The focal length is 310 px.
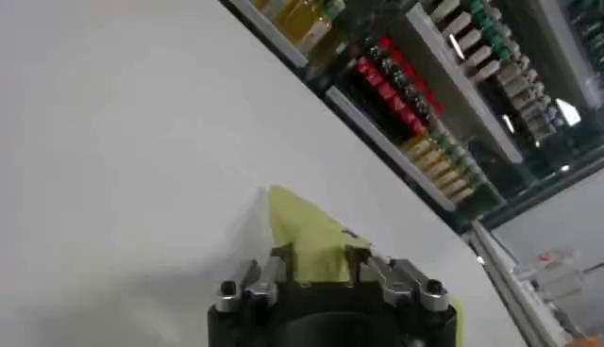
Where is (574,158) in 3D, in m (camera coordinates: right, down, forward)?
(1.082, -0.075, 1.232)

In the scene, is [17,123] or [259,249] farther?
[259,249]

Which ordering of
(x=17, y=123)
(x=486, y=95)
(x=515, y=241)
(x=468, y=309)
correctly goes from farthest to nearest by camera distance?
(x=515, y=241), (x=486, y=95), (x=468, y=309), (x=17, y=123)

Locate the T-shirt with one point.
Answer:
(307, 236)

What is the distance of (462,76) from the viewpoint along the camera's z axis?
1.110 meters

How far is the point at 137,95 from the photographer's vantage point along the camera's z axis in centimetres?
22.5

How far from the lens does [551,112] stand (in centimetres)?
125.6

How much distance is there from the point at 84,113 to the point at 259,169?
0.142m

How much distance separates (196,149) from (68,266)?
0.125 m

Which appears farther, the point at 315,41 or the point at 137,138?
the point at 315,41

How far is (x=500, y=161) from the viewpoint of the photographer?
4.794ft

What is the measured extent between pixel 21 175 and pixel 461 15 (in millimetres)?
1229

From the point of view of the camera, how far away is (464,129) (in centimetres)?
162.2

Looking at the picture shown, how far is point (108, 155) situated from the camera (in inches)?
6.96

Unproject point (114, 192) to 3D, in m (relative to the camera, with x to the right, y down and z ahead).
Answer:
(-0.101, 0.008, 0.166)

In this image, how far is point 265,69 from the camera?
47.2 centimetres

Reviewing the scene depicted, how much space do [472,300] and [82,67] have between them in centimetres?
65.8

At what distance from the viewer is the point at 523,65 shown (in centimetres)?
114.1
